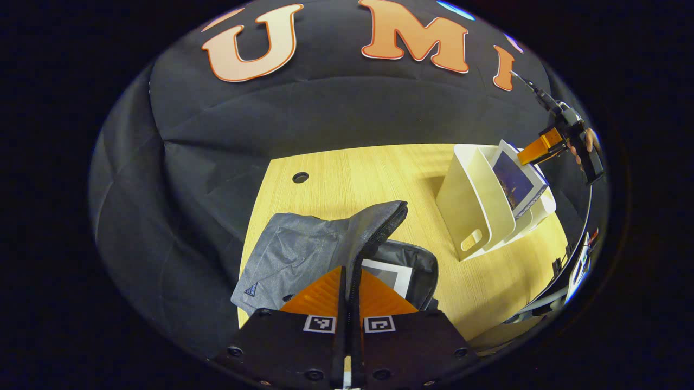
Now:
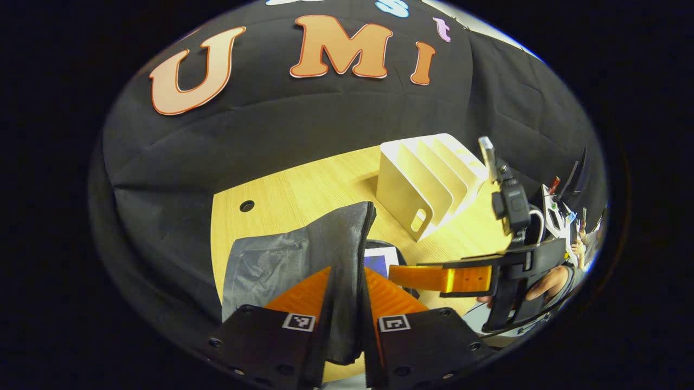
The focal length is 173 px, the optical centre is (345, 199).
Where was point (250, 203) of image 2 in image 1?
[304, 176]
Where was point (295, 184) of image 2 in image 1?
[355, 167]
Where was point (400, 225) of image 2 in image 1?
[451, 239]
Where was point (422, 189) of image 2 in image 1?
[487, 207]
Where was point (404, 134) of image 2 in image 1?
[480, 138]
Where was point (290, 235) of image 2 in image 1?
[332, 224]
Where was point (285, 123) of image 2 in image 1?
[356, 102]
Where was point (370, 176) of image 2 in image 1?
[435, 175]
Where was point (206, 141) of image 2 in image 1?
[269, 108]
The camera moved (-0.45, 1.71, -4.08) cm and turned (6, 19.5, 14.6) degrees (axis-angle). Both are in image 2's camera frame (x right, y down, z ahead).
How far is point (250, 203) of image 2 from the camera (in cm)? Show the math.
Match in image 1: (304, 176)
Lens distortion: too large to triangulate
Depth ≈ 54.0 cm
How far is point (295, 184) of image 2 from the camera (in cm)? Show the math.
Match in image 1: (355, 167)
Lens distortion: small
Corrected for the turn = (355, 167) rotated by (-6, -19.5, -14.6) degrees = (289, 191)
Shift in y = 191 - 184 = 7 px, too small to triangulate
Depth ≈ 61.4 cm
